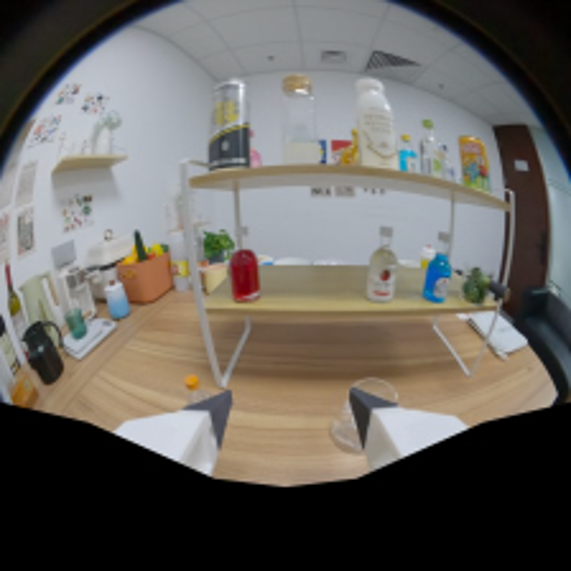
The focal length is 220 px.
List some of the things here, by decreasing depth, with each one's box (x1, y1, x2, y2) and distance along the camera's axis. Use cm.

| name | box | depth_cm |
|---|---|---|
| green potted plant | [204, 229, 235, 263] | 142.5 |
| white bottle | [168, 229, 191, 291] | 73.4 |
| orange basket | [117, 252, 173, 303] | 63.3 |
| two-tier wooden shelf | [181, 161, 515, 387] | 32.1 |
| clear glass bottle | [400, 135, 418, 173] | 28.5 |
| red bottle | [229, 250, 260, 303] | 27.9 |
| clear glass bottle | [367, 227, 398, 303] | 25.9 |
| blue bottle | [423, 232, 451, 303] | 25.0 |
| clear glass | [329, 377, 398, 454] | 22.8 |
| white bottle | [357, 79, 400, 171] | 20.3 |
| black and silver can | [209, 79, 250, 171] | 20.1 |
| clear glass bottle | [283, 74, 321, 163] | 19.8 |
| clear glass bottle | [421, 120, 441, 178] | 19.7 |

